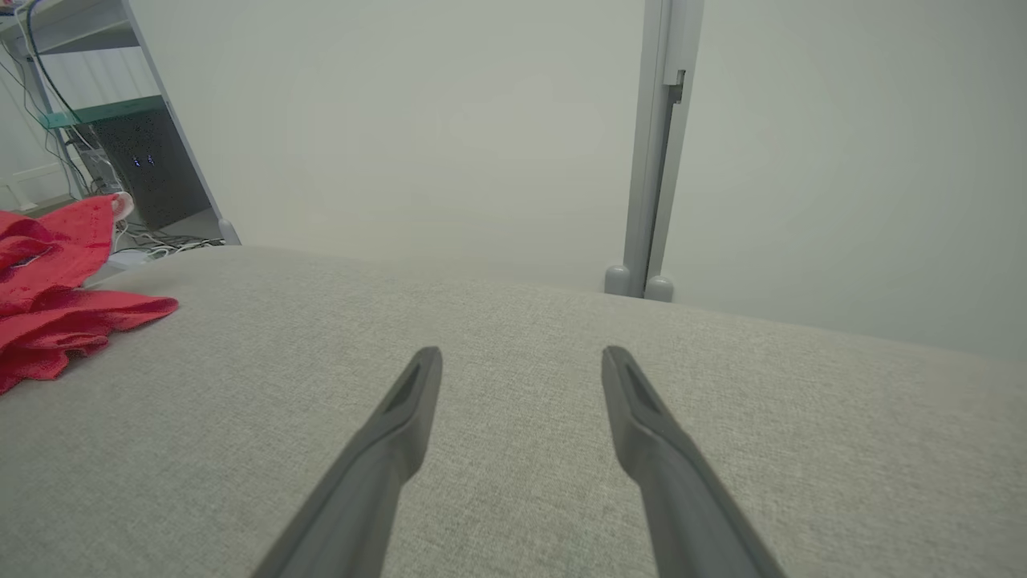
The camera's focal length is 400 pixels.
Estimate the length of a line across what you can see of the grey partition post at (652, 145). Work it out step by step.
True size: about 5.9 cm
Edge pixels: (635, 143), (680, 150)
Apparent size = sqrt((680 - 635)^2 + (150 - 143)^2) = 46 px
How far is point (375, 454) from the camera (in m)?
0.073
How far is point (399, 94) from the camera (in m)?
0.615
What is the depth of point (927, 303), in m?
0.459
